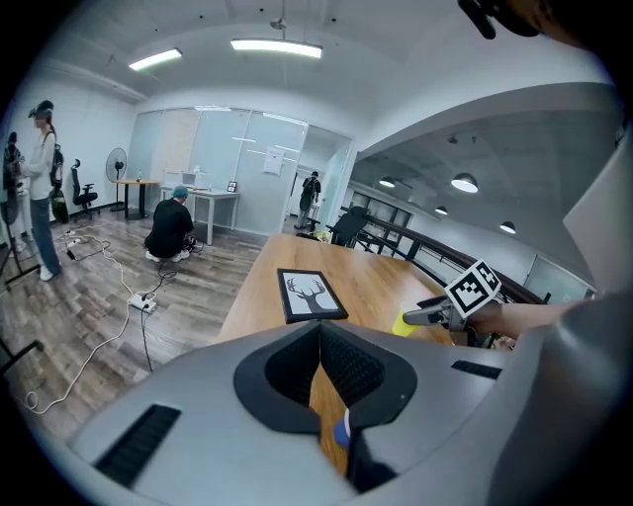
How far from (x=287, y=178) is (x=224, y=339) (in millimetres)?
2962

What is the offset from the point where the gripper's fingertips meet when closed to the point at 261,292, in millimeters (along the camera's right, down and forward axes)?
(-149, 54, 251)

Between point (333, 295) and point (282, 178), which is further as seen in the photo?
point (282, 178)

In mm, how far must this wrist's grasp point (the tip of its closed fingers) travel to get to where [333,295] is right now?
315

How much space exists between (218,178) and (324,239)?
243.0 cm

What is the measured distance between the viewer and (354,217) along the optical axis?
6.921 ft

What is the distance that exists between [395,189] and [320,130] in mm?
3379

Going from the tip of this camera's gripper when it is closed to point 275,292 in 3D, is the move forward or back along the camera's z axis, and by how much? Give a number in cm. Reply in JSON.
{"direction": "forward", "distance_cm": 26.7}

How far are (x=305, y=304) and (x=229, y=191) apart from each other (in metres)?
2.997

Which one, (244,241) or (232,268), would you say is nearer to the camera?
(232,268)

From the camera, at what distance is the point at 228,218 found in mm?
2755

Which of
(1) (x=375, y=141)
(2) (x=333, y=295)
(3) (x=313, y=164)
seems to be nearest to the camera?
(2) (x=333, y=295)

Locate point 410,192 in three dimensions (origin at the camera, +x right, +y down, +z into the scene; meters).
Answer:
(3.344, -2.070, 4.626)

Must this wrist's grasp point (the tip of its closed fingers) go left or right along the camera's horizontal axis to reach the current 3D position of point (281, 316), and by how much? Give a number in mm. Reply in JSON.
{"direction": "left", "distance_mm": 86}

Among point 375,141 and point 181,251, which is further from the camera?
point 375,141

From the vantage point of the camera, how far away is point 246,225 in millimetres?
2888

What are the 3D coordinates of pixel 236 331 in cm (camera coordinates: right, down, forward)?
(-14.9, 15.2, 23.8)

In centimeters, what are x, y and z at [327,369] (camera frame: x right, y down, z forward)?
(0.8, 8.4, 8.8)

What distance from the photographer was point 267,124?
2.258 m

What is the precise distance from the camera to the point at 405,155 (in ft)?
11.339

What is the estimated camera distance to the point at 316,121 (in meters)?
2.341

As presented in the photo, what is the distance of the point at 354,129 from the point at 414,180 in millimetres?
3323

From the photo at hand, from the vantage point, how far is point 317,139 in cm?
276.1

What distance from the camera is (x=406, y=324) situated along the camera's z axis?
0.299 meters

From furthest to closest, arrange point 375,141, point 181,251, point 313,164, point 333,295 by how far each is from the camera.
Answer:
point 313,164 > point 375,141 > point 181,251 > point 333,295

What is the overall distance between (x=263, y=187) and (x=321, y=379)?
305.6cm

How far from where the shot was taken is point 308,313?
323mm
